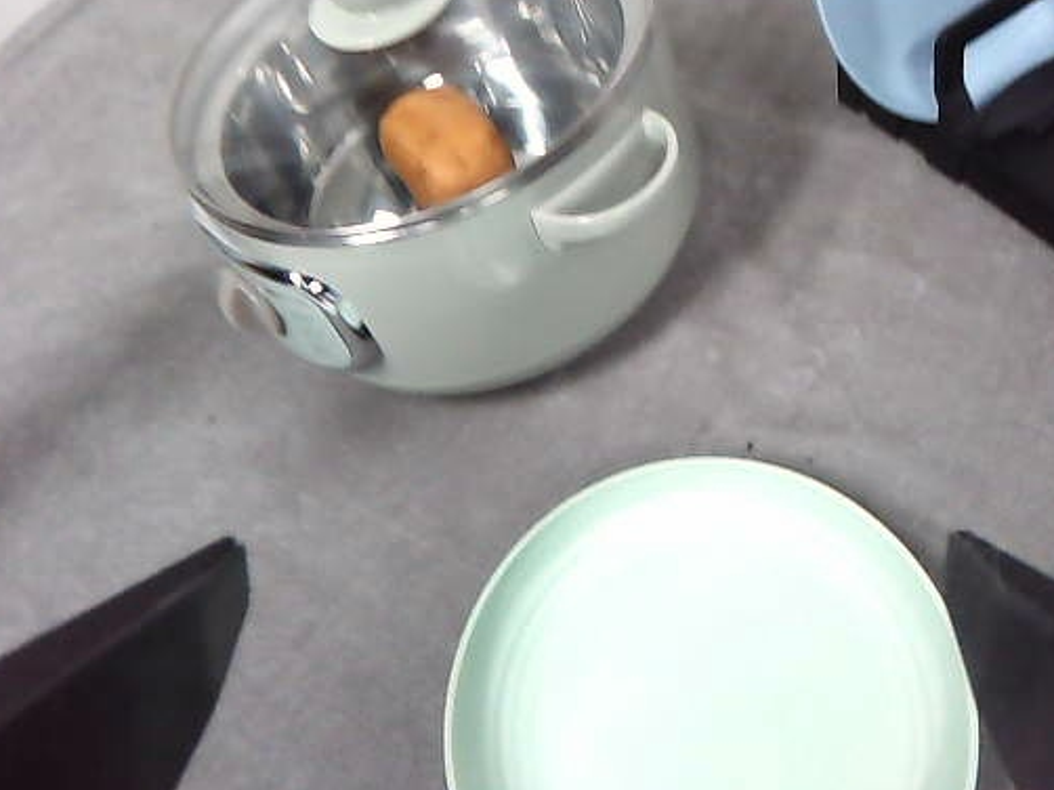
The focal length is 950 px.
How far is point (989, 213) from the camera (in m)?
0.487
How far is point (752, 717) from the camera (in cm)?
36.8
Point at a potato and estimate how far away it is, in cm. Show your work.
Pixel: (444, 146)
Endpoints: (391, 165), (487, 117)
Apparent span = √((487 - 391)² + (165 - 117)²) = 107 px
True span ≈ 5.6 cm
Depth = focal length · true span / apparent span = 950 · 5.6 / 107 = 49.7 cm
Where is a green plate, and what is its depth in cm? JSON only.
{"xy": [710, 656], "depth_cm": 38.5}
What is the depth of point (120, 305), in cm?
60.2
